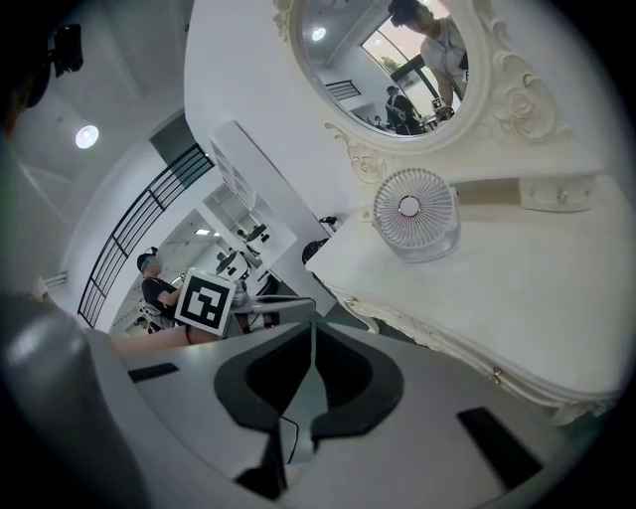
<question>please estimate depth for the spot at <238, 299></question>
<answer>18.9 centimetres.</answer>
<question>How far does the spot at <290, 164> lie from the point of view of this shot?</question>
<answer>92.8 centimetres.</answer>
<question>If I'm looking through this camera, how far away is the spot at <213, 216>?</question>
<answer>294.7 centimetres.</answer>
